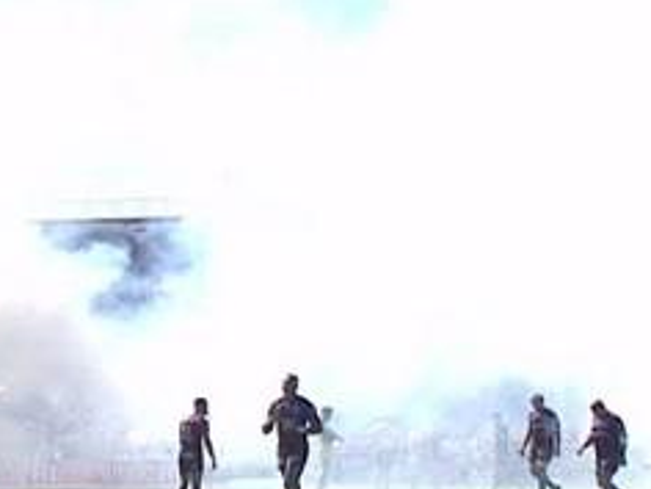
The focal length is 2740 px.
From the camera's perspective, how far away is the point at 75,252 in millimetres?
64345

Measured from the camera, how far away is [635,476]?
54478 mm

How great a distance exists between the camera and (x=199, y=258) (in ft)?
210

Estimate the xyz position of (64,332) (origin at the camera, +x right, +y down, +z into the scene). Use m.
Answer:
(-6.06, 2.05, 63.60)

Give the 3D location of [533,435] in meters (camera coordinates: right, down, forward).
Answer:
(3.30, 3.02, 43.83)

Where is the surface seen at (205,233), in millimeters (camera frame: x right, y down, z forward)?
(-2816, -258, 64240)

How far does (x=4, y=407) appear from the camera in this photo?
64382 millimetres

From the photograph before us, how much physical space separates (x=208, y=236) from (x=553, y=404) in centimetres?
1015

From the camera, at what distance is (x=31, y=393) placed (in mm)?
64390

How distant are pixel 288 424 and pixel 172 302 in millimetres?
30109

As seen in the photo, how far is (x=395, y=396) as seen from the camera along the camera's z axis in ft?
207

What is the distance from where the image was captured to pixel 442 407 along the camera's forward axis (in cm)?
6246

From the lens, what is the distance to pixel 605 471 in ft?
127

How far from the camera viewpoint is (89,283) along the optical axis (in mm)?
63543

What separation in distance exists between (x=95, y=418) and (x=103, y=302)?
312 centimetres
